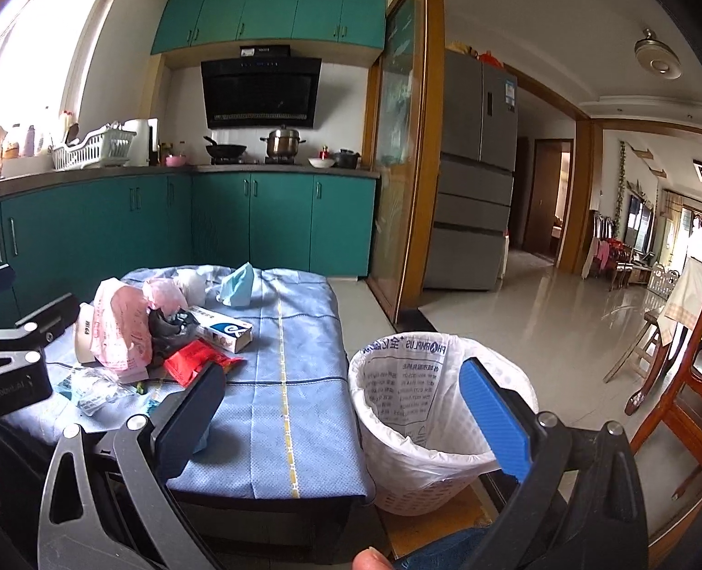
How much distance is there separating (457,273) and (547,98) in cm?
310.0

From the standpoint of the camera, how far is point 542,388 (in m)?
1.056

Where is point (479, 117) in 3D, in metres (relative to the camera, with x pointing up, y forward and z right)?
(1.194, 1.609, 0.930)

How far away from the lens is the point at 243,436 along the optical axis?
23.7 centimetres

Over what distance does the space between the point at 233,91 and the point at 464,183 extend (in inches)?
73.40

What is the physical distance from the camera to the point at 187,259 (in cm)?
167.2

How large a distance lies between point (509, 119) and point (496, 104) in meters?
0.154

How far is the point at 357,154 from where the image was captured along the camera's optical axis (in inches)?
75.21

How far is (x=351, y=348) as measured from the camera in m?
1.285

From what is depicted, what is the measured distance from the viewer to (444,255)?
1.934 m

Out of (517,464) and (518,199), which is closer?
(517,464)

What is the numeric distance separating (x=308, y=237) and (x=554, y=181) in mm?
4681

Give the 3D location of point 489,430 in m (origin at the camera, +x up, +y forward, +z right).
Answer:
(-0.056, 0.088, 0.054)

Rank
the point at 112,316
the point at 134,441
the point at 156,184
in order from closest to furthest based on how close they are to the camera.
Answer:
the point at 134,441
the point at 112,316
the point at 156,184

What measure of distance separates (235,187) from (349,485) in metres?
1.864

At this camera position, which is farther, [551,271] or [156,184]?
[551,271]

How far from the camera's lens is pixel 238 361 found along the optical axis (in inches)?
13.61

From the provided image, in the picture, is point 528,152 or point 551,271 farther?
point 528,152

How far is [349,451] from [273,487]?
82 mm

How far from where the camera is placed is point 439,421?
494mm

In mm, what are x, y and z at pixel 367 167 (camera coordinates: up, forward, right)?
(968, 2175, 139)

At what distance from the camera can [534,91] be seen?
7.911 feet

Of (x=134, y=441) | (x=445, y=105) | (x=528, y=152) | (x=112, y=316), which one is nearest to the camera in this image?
(x=134, y=441)
